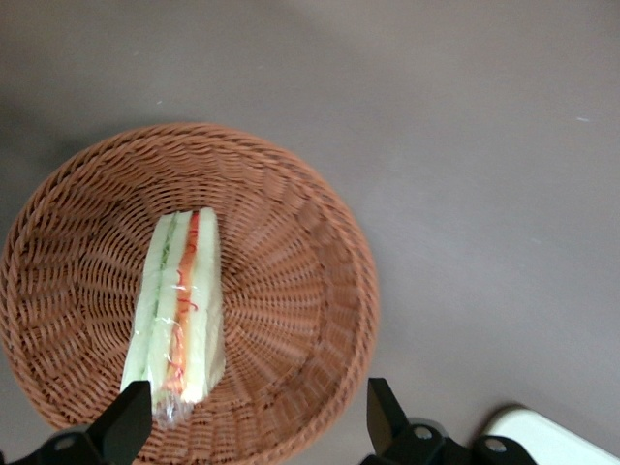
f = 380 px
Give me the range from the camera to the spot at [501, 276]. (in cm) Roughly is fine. It's roughly 36 centimetres from the lens.
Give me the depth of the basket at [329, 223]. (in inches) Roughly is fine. Somewhere near 11 inches.
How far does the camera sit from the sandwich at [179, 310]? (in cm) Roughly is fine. The camera is 25 centimetres from the sandwich at [179, 310].
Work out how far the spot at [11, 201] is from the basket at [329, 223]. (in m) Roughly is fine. Somewhere around 0.27 metres.
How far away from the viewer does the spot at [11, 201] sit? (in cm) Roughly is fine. Roughly 32 centimetres from the viewpoint.
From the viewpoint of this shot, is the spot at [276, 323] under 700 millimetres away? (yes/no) Yes.
